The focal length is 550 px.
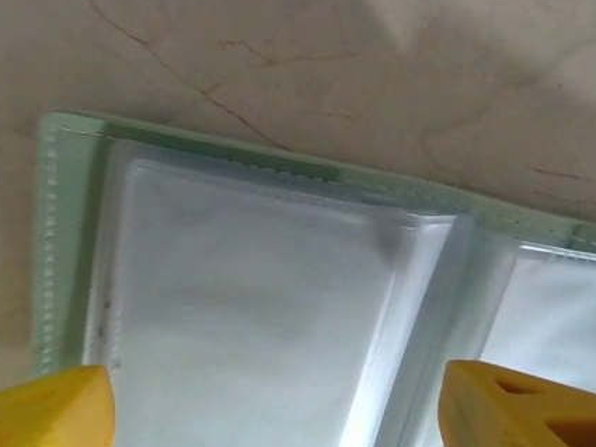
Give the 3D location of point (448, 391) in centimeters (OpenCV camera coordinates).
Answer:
(2.4, 2.7, 9.3)

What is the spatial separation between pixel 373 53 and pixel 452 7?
0.016 meters

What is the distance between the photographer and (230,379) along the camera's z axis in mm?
114

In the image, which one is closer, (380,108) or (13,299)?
(380,108)

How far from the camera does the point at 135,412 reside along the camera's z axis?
0.120m

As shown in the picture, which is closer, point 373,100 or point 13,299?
point 373,100

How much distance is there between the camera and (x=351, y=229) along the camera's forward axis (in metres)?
0.101

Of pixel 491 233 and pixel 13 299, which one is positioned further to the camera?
pixel 13 299

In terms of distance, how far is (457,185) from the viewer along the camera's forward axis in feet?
0.351

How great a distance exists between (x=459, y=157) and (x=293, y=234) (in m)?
0.035

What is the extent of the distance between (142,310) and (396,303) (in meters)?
0.050

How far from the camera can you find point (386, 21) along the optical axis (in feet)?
0.321

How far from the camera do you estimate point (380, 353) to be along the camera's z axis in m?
0.109

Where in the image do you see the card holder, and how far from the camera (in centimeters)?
(244,299), 10.7 centimeters

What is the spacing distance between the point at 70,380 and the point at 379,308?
2.17 inches

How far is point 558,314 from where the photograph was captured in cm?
10.4

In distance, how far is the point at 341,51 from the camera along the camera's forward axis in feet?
0.329

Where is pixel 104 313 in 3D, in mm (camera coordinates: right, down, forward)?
(-40, 18, 112)
